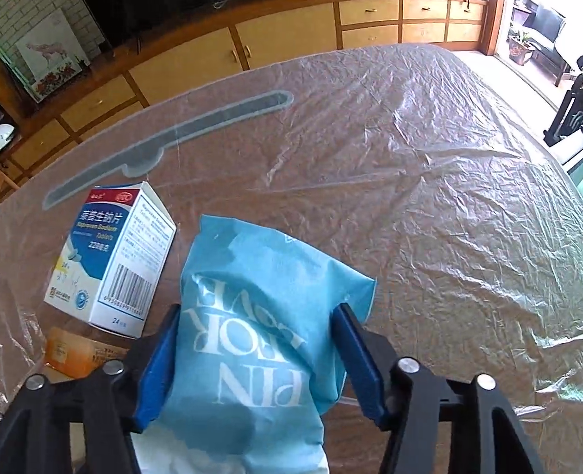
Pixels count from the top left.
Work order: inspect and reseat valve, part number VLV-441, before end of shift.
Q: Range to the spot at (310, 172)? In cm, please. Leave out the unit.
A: 17.3
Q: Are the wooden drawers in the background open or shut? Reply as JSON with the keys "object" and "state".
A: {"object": "wooden drawers", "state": "shut"}
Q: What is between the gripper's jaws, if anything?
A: A light blue plastic package
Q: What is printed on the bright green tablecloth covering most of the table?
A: The covering is mostly brown, not bright green.
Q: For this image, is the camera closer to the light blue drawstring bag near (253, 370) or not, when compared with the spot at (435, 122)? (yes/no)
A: Yes
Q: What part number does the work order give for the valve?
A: The work order gives the valve's part number as VLV-441.
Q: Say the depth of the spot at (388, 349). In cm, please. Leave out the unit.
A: 8.4
